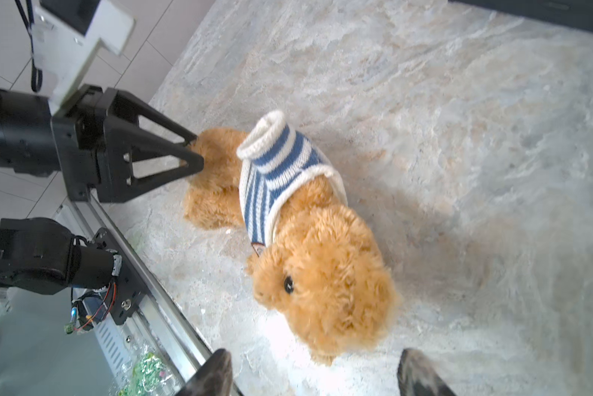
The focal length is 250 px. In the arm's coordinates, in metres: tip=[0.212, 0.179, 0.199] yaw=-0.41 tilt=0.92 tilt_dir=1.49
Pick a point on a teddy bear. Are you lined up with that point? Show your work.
Teddy bear: pixel (267, 185)
Spot straight below the gripper: (358, 348)
Gap right in the picture: about -0.069 m
Gap up in the picture: about 0.123 m
Picture right, in the arm's axes = (cos(yaw), sin(yaw)) = (cos(-0.41), sin(-0.41)) = (0.917, -0.399)
Picture up, in the arm's axes = (-sin(yaw), cos(yaw)) = (0.399, 0.917)
Move = gap right * picture right + gap up * picture up = -0.069 * (0.917, -0.399) + 0.123 * (0.399, 0.917) = (-0.014, 0.140) m
New position = tip + move = (0.212, 0.179) + (-0.014, 0.140) = (0.198, 0.319) m
Distance to move = sqrt((-0.014)^2 + 0.140^2) = 0.141 m
Lined up (within 0.02 m)? 0.141 >= 0.02, so no
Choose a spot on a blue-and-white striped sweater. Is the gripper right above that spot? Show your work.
Blue-and-white striped sweater: pixel (284, 162)
Spot straight below the gripper: (358, 348)
Gap right in the picture: about -0.048 m
Gap up in the picture: about 0.136 m
Picture right, in the arm's axes = (cos(yaw), sin(yaw)) = (cos(-0.41), sin(-0.41)) = (0.917, -0.399)
Picture up, in the arm's axes = (-sin(yaw), cos(yaw)) = (0.399, 0.917)
Move = gap right * picture right + gap up * picture up = -0.048 * (0.917, -0.399) + 0.136 * (0.399, 0.917) = (0.010, 0.144) m
New position = tip + move = (0.212, 0.179) + (0.010, 0.144) = (0.222, 0.323) m
Distance to move = sqrt(0.010^2 + 0.144^2) = 0.144 m
Lined up (within 0.02 m)? 0.144 >= 0.02, so no
